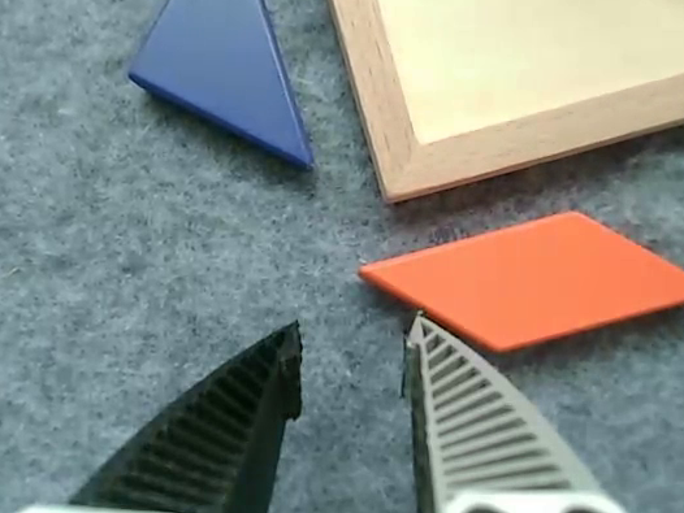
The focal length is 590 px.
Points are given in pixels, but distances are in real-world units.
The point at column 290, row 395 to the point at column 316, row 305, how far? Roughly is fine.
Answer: My estimate is 1 inch.
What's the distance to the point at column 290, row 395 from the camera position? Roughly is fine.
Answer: The camera is 5 inches from the point at column 290, row 395.
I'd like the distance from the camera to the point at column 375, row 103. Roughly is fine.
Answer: 5 inches, roughly.
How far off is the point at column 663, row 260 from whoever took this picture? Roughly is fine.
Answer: Close to 5 inches.
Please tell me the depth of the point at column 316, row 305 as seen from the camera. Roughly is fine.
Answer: I'd say 5 inches.
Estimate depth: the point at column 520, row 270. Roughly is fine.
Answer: About 5 inches.
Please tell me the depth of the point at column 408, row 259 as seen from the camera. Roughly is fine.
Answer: Maybe 5 inches.
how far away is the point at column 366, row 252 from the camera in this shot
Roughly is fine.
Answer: It's roughly 5 inches from the lens.
